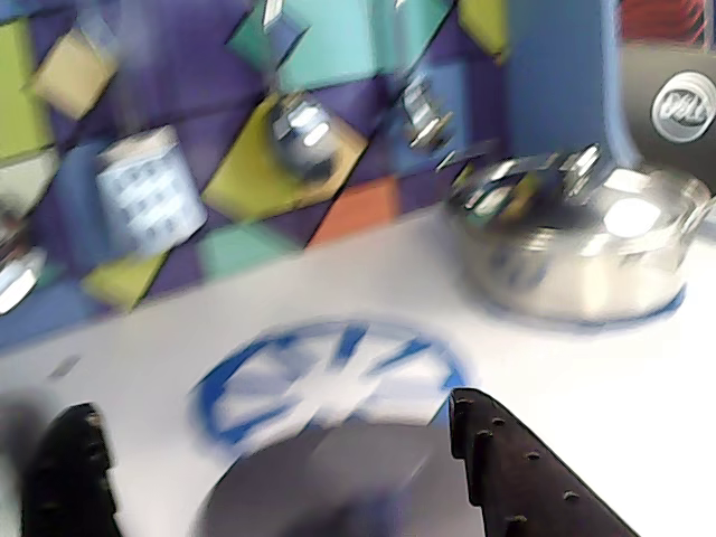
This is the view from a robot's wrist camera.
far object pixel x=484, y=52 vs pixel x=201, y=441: Pixel x=484, y=52
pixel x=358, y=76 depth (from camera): 14.7 inches
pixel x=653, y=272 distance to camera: 11.6 inches
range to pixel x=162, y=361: 11.8 inches
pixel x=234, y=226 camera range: 14.2 inches
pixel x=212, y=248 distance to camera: 14.0 inches
